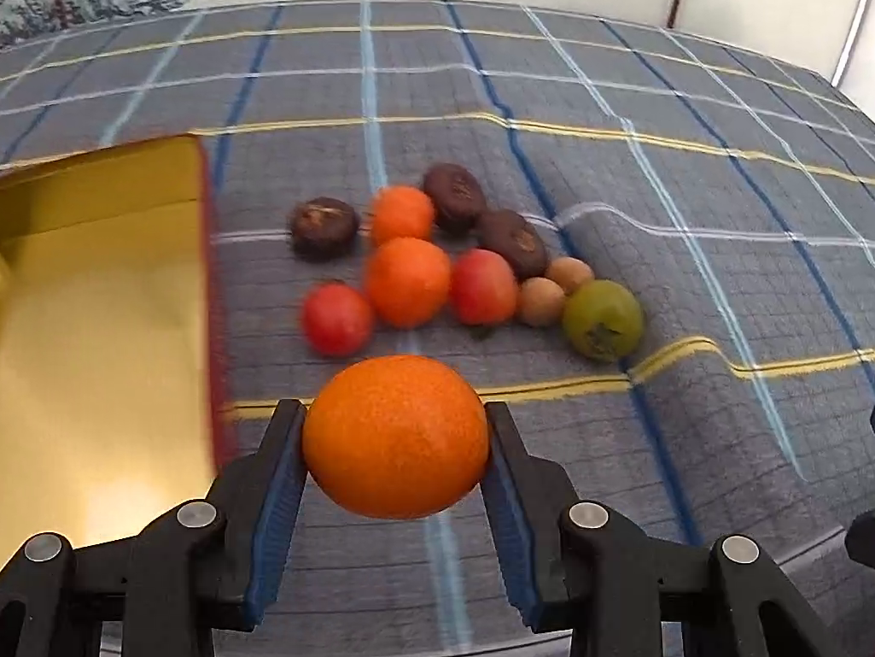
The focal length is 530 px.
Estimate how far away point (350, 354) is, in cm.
22.7
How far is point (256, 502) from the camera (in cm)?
8.4
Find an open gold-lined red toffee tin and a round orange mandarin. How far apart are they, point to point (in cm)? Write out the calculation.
Open gold-lined red toffee tin: at (45, 349), depth ≈ 22.8 cm
Round orange mandarin: at (394, 436), depth ≈ 9.7 cm
Difference in the image plane ≈ 17.9 cm
Depth difference = 22.8 − 9.7 = 13.1 cm
Distance = √(difference in the image plane² + depth difference²) = √(17.9² + 13.1²) = 22.2 cm
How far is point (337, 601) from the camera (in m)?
0.161
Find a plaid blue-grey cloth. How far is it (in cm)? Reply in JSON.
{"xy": [686, 246], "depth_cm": 29.4}
